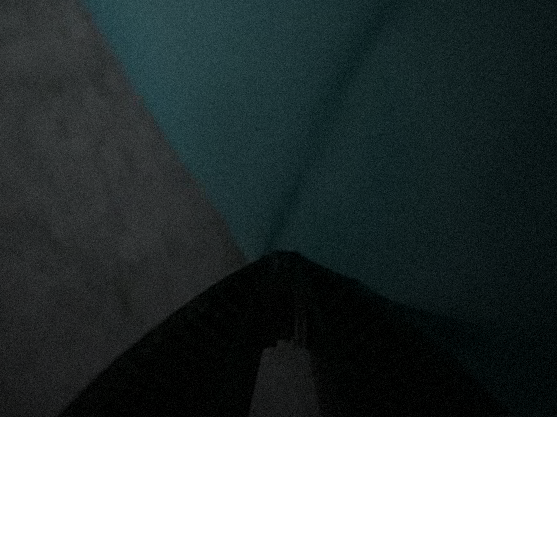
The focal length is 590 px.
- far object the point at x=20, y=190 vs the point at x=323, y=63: the point at x=20, y=190
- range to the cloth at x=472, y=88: 114 mm
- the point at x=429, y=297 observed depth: 124 mm
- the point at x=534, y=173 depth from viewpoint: 115 mm
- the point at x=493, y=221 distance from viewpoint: 118 mm
